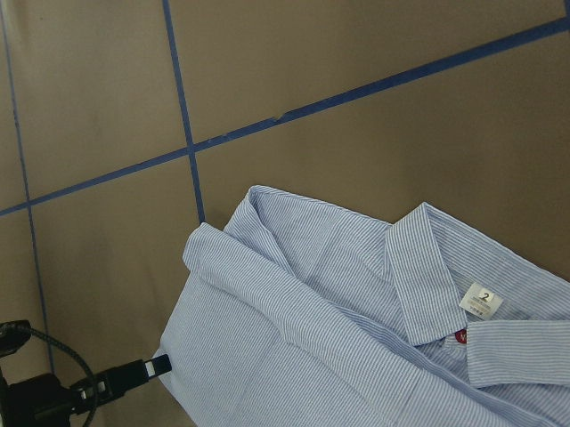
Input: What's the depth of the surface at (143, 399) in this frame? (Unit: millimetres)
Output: Approximately 577 mm.
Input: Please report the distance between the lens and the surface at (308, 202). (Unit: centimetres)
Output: It's about 41.6 cm away.
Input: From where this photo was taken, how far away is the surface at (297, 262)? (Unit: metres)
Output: Estimated at 0.427 m.
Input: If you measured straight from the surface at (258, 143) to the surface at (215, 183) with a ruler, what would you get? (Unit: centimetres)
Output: Straight line: 7.7 cm.
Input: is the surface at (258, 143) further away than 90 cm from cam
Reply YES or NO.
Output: NO.
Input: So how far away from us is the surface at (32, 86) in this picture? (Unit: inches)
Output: It's 26.9 in away.
